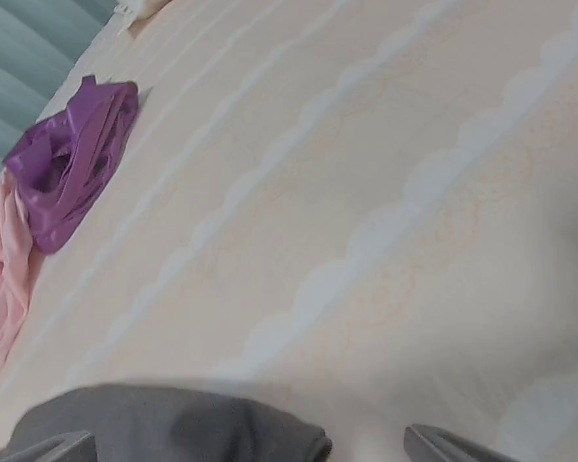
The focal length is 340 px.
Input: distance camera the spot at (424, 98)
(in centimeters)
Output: 14.3 centimeters
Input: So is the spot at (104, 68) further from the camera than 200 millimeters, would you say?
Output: yes
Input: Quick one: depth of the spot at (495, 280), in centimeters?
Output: 9.7 centimeters
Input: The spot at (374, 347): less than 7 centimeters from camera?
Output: no
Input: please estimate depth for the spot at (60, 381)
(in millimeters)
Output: 199 millimeters
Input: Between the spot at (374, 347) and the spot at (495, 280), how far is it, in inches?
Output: 1.7 inches
